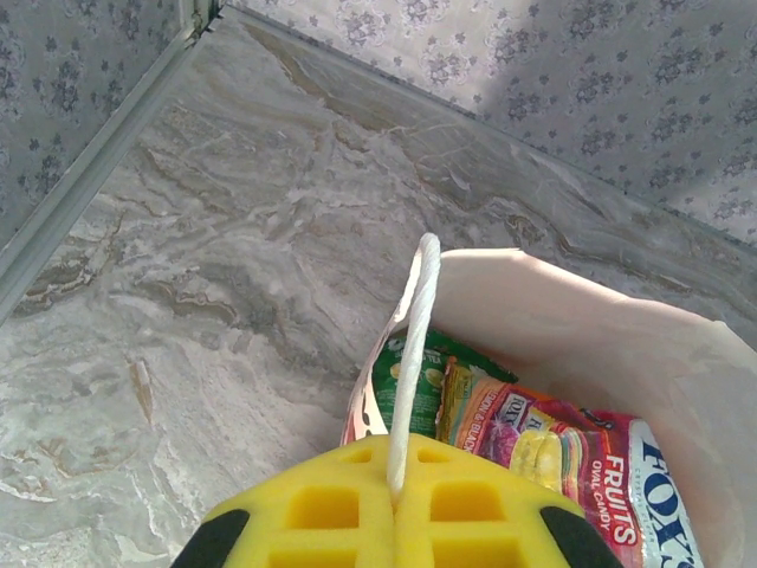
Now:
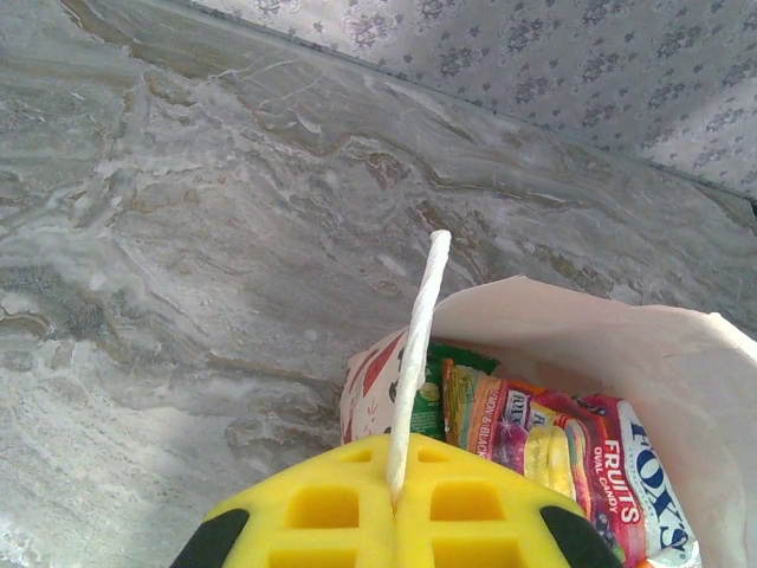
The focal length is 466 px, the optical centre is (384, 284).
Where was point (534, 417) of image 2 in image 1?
moved
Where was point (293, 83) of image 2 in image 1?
[450, 144]
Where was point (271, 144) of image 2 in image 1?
[426, 194]
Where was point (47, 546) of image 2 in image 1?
[211, 500]
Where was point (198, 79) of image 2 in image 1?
[373, 131]
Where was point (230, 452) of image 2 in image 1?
hidden
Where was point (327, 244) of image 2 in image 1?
hidden
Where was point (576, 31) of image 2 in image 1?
[725, 128]
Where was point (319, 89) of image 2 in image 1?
[471, 152]
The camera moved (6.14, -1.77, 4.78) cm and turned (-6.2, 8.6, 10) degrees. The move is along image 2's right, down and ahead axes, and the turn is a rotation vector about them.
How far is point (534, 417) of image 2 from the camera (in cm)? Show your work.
Same point in image 1: it moved, so can't triangulate
Depth ≈ 26.4 cm
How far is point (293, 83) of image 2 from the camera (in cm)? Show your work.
Same point in image 1: (450, 144)
Lens distortion: small
Corrected for the turn = (450, 144) rotated by (6.2, -8.6, -10) degrees = (351, 85)
Disparity in x = 351 - 293 = 58 px
Pixels from centre = 351 - 384 = -33 px
Depth = (focal length · move right - pixels from centre · move ahead) / disparity = (466 · 6.14 - (-33) · 4.78) / 58 = (2861.24 - (-157.74)) / 58 = 3018.98 / 58 = 52.1 cm
